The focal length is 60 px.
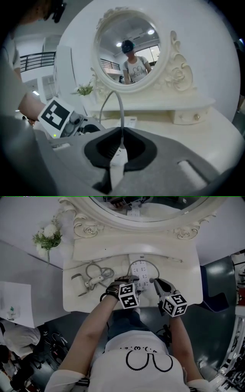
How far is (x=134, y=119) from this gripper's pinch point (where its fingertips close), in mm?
173

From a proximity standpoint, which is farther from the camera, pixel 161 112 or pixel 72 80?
pixel 72 80

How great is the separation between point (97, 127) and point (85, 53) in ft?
2.29

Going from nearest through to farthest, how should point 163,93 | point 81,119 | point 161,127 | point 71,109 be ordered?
1. point 71,109
2. point 81,119
3. point 161,127
4. point 163,93

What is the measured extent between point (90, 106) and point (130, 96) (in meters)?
0.40

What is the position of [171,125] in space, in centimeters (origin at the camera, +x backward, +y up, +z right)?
(-18.6, -11.5, 19.9)

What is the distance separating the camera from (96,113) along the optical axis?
0.40 metres

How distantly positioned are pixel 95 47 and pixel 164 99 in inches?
24.49

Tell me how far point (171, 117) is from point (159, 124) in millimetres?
66

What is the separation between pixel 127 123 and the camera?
0.25m

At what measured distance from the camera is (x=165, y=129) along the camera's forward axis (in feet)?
0.60

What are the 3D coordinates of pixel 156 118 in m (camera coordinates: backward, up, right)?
(-0.261, -0.106, 0.170)

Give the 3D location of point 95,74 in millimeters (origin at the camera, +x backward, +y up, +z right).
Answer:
(-429, 197, -225)

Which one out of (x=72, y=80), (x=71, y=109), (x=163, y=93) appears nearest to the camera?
(x=71, y=109)

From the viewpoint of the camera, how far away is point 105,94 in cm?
44.6

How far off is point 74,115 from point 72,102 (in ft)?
2.72

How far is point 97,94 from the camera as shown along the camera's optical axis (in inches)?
19.18

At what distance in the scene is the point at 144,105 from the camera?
0.23m

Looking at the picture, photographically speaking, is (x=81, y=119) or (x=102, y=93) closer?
(x=81, y=119)

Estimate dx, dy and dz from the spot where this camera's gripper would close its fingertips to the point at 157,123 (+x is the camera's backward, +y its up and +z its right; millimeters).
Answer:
(-128, -63, 164)

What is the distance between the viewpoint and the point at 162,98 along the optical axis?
0.886 ft

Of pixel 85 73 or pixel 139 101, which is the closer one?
pixel 139 101

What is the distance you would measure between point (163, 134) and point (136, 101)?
8.13 inches

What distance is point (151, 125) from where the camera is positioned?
0.23 metres

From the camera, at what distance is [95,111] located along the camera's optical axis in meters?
0.38

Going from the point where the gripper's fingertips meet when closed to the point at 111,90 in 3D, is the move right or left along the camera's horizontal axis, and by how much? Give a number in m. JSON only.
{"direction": "left", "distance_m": 0.075}

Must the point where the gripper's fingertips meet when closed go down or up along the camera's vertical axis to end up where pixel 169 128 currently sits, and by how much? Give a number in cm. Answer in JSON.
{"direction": "down", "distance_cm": 6.7}
